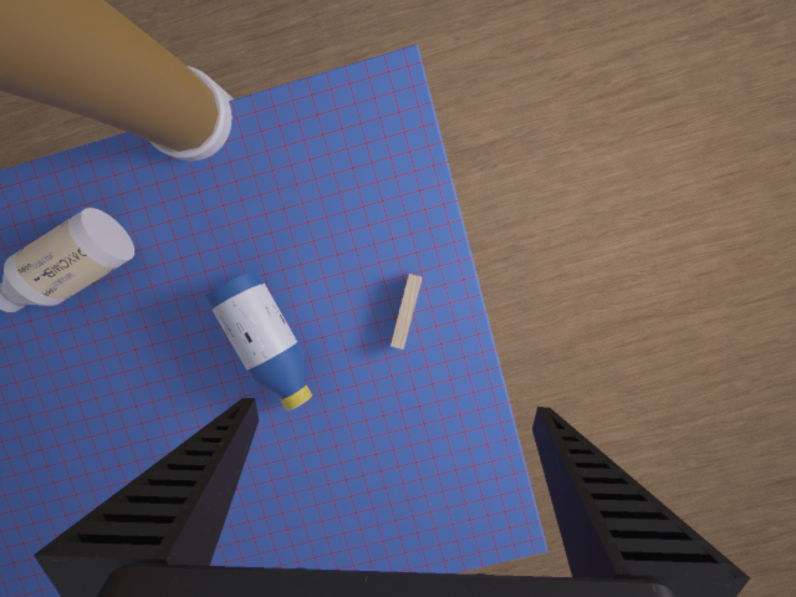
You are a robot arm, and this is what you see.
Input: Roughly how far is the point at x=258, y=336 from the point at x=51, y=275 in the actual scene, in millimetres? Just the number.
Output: 207
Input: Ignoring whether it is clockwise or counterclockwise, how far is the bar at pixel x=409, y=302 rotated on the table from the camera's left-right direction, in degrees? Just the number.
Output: 76
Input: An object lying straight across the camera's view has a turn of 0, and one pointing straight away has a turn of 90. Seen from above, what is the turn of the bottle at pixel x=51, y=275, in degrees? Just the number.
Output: 30
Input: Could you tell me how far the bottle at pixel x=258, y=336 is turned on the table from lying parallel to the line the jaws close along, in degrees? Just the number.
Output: 60
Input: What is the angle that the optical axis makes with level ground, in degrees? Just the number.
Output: 84
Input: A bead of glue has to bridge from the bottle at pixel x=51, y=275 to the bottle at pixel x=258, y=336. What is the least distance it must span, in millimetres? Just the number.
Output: 90
